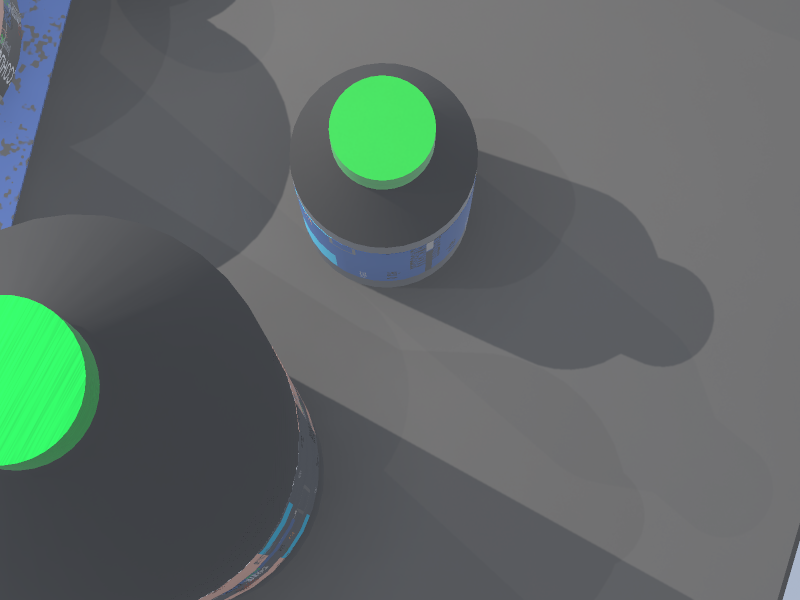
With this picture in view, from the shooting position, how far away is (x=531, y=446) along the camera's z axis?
25.72 inches

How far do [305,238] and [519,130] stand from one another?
0.081 metres

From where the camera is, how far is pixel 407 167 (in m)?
0.549

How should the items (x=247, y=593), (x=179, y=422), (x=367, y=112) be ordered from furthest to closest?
1. (x=247, y=593)
2. (x=367, y=112)
3. (x=179, y=422)

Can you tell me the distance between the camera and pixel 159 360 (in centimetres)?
38.6

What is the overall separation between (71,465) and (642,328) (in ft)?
1.065

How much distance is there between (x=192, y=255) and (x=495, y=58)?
26.9 centimetres

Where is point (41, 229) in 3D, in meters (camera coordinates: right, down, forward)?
(-0.076, -0.015, 0.420)

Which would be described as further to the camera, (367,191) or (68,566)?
(367,191)

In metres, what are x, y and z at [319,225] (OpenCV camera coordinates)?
(-0.024, -0.022, 0.588)

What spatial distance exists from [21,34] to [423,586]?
229 mm

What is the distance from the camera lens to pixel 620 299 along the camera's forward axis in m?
0.660

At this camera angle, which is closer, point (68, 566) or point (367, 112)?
point (68, 566)

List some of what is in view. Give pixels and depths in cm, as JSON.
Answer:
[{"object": "bottle", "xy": [384, 173], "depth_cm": 54.8}]

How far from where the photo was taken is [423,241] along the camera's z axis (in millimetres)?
586

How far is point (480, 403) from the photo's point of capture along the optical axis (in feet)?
2.150

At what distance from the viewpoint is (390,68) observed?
1.919ft

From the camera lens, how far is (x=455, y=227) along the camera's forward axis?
0.606 meters
